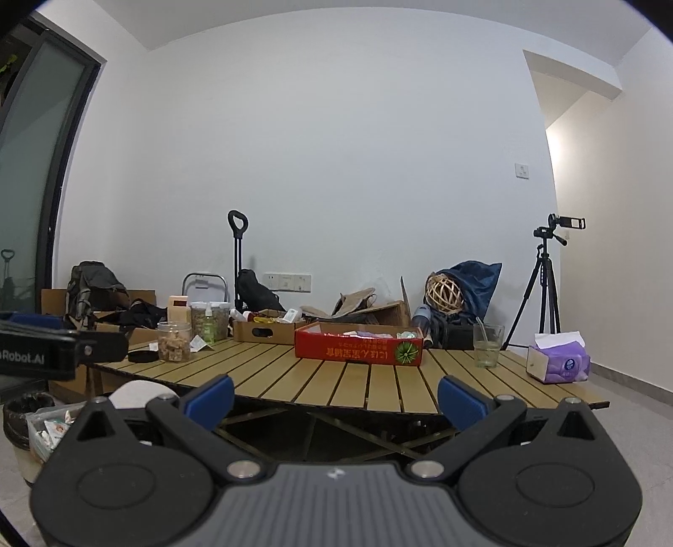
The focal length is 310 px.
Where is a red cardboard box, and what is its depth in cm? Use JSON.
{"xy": [316, 341], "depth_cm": 79.5}
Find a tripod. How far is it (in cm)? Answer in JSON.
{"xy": [543, 268], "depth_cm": 117.3}
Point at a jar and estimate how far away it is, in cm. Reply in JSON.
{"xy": [173, 337], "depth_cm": 67.2}
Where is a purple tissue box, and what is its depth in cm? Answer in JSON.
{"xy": [566, 363], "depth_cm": 53.4}
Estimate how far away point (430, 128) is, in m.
1.48
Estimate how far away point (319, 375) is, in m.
0.66
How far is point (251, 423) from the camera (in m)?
0.62
